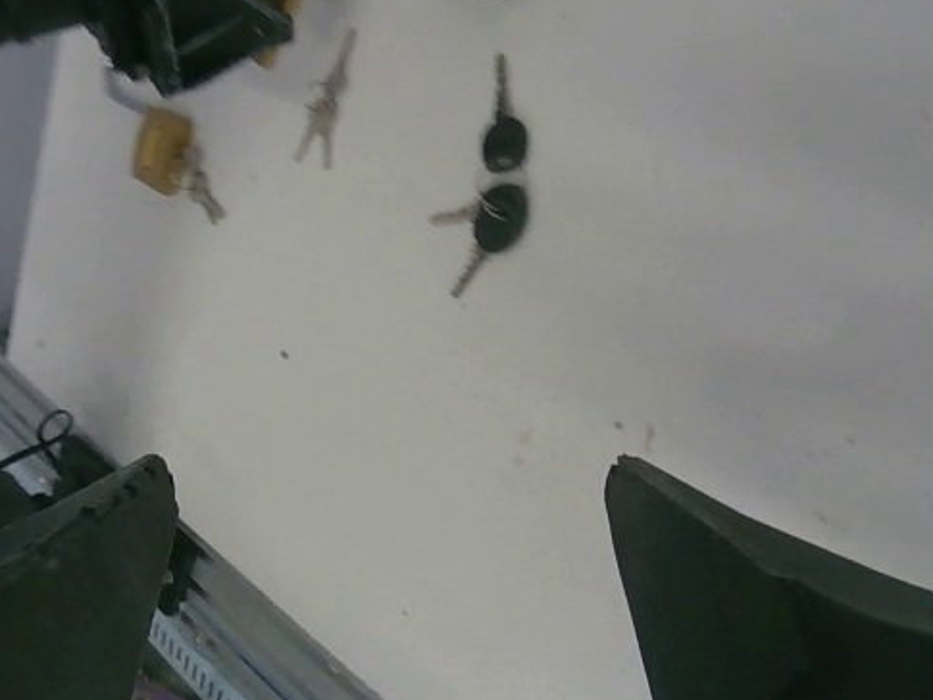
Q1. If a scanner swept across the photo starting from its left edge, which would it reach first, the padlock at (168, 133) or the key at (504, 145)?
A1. The padlock.

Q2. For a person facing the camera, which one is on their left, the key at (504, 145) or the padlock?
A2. The key.

